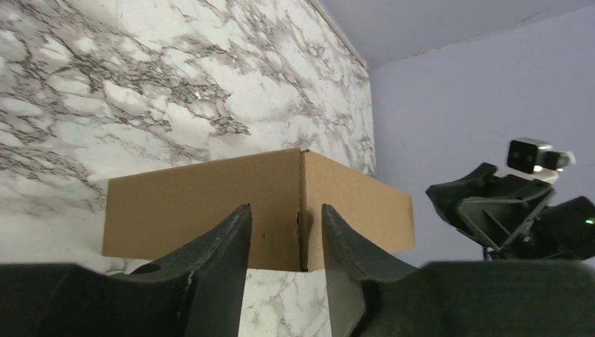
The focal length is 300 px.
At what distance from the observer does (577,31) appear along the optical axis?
0.71 m

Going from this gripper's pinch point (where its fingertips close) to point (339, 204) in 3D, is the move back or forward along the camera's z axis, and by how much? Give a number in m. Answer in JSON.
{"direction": "forward", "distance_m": 0.030}

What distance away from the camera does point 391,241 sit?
26.9 centimetres

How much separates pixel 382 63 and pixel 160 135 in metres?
0.81

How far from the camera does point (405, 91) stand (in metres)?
0.91

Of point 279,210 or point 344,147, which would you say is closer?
point 279,210

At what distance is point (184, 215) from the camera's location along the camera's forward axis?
0.19 m

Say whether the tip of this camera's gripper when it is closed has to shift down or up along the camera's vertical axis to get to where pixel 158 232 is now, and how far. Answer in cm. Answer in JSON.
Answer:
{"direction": "down", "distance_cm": 2.1}

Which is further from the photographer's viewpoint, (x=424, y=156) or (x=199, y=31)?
(x=424, y=156)

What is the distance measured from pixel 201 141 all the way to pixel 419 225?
0.69 m

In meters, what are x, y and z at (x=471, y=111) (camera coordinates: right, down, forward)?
(0.455, -0.160, 0.804)

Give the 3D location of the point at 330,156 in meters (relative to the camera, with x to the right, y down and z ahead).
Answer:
(0.060, -0.031, 0.618)

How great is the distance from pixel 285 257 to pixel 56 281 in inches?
4.68

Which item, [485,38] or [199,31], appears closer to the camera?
[199,31]

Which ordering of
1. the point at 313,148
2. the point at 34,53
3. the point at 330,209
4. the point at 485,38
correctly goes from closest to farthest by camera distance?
1. the point at 330,209
2. the point at 34,53
3. the point at 313,148
4. the point at 485,38

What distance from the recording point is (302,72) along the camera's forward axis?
0.56 m

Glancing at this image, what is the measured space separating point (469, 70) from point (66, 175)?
91.2 cm

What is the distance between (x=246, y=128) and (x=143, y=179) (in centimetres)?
19.9

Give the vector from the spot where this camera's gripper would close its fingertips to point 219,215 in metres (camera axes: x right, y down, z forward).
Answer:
(-0.038, 0.006, 0.023)

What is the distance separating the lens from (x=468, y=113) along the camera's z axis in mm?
808

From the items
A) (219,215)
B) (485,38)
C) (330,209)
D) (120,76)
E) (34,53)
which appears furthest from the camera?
(485,38)

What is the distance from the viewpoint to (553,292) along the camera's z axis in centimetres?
3.2

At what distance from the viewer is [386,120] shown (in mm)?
924

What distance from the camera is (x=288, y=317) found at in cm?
43.5

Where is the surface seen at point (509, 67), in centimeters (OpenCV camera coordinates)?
(53.4, -26.9, 77.0)

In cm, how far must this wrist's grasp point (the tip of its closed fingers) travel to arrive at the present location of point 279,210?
0.5

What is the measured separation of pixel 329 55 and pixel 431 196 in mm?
423
